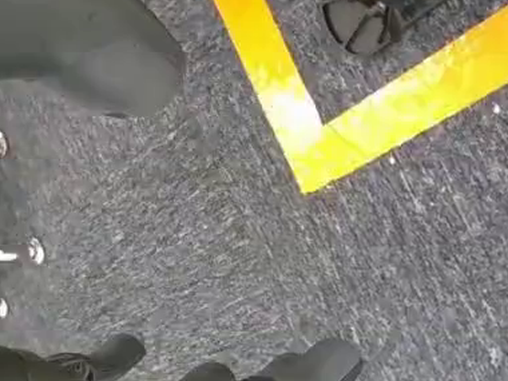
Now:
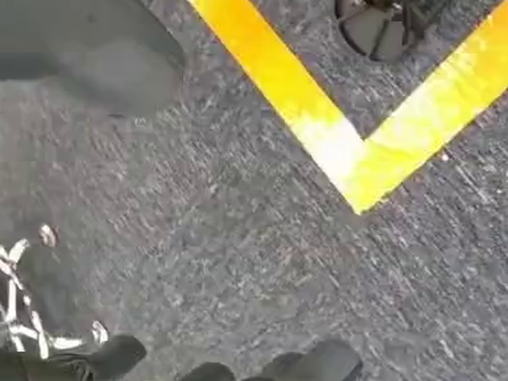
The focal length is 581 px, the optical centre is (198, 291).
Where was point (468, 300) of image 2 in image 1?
[383, 296]
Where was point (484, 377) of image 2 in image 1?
[381, 367]
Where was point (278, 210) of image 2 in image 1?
[230, 172]
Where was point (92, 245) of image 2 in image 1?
[43, 162]
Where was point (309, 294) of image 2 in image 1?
[243, 258]
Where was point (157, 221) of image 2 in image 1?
[111, 154]
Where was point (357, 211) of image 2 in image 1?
[303, 191]
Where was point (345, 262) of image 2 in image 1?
[282, 236]
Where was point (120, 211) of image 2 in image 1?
[77, 136]
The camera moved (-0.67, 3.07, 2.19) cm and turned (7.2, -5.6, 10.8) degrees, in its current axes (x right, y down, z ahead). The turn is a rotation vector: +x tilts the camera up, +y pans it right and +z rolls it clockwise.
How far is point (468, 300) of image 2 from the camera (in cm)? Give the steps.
Same point in image 1: (383, 296)
Lens distortion: small
Corrected for the turn = (383, 296) rotated by (-7.2, 5.6, -10.8) degrees = (453, 329)
Disparity in y = 329 - 300 = 29 px
Pixels from centre = 329 - 291 = 38 px
Depth = (focal length · move down - pixels from centre · move ahead) / disparity = (581 · 3.07 - 38 · 2.19) / 29 = (1783.67 - 83.22) / 29 = 1700.45 / 29 = 58.6 cm
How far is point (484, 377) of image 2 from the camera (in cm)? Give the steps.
Same point in image 1: (381, 367)
Lens distortion: small
Corrected for the turn = (381, 367) rotated by (-7.2, 5.6, -10.8) degrees = (469, 403)
Disparity in y = 403 - 377 = 26 px
Pixels from centre = 403 - 291 = 112 px
Depth = (focal length · move down - pixels from centre · move ahead) / disparity = (581 · 3.07 - 112 · 2.19) / 26 = (1783.67 - 245.28) / 26 = 1538.39 / 26 = 59.2 cm
